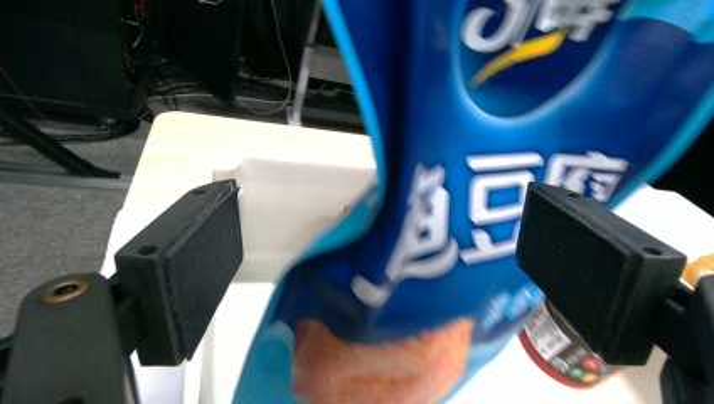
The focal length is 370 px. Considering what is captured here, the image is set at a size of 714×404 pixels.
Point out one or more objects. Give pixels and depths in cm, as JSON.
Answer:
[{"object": "blue snack bag", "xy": [472, 209], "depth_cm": 12.0}]

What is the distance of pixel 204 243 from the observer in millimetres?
82

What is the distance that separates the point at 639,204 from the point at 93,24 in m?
1.423

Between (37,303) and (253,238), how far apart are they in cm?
18.1

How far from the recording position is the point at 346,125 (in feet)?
6.294

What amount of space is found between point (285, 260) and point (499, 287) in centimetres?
16.3

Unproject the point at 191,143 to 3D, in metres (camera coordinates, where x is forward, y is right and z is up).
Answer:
(0.373, -0.170, 0.060)

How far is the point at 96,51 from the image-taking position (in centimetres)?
113.1

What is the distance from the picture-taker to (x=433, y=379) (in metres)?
0.139

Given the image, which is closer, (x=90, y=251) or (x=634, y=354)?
(x=634, y=354)

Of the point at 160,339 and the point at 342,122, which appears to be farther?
the point at 342,122

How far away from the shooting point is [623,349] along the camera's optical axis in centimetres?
7.4

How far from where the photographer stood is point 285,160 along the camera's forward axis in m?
0.223

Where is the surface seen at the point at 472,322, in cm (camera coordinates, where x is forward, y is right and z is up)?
(13.5, 4.3, -4.5)

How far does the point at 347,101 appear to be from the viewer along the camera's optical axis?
2.153m

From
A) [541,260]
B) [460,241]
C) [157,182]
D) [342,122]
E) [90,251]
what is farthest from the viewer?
[342,122]

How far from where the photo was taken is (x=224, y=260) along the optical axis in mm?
93

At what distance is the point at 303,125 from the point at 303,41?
0.395m
